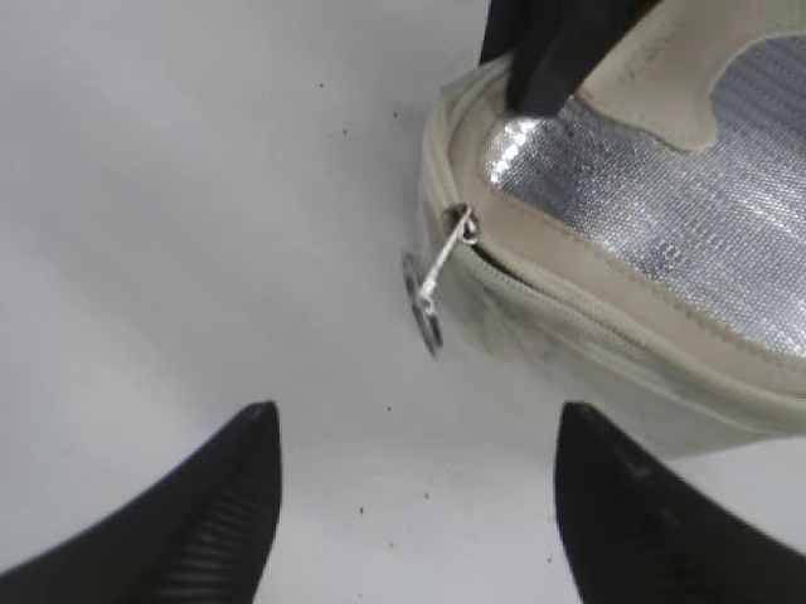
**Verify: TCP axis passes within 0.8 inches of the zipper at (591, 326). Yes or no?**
No.

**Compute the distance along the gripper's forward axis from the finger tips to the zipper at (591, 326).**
1.7 inches.

